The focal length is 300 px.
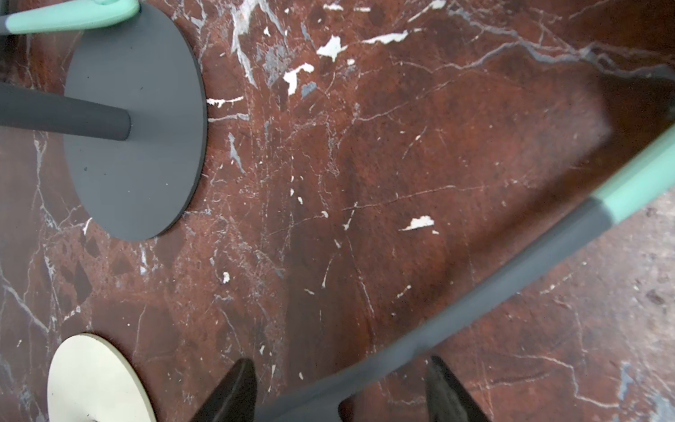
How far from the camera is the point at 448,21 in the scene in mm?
115

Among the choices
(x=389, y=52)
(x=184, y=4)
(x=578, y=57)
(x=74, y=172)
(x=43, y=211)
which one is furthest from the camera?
(x=43, y=211)

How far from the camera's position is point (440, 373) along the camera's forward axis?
8.4 cm

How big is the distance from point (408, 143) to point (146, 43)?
0.168 meters

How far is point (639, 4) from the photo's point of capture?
3.58 inches

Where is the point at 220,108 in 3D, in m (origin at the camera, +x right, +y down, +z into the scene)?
(-0.064, -0.053, 0.167)

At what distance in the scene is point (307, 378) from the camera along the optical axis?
158mm

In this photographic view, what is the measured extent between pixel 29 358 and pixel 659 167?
0.441 m

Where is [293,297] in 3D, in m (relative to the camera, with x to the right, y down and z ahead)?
(-0.022, 0.041, 0.158)

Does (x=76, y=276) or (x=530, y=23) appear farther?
(x=76, y=276)

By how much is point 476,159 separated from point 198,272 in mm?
163

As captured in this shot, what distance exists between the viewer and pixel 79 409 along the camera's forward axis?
24.6 cm

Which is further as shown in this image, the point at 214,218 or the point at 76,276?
the point at 76,276

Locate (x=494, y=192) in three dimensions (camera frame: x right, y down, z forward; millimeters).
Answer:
(60, -7, 114)

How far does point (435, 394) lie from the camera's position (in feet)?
0.287

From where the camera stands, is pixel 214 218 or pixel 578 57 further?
pixel 214 218

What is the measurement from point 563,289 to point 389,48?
0.359ft

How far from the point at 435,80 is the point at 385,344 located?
109 mm

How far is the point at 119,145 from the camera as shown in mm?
199

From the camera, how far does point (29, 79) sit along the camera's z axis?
248 millimetres

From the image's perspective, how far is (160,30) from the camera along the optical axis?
0.572ft

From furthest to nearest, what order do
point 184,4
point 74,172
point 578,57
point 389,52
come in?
point 74,172, point 184,4, point 389,52, point 578,57

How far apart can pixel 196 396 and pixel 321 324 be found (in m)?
0.107
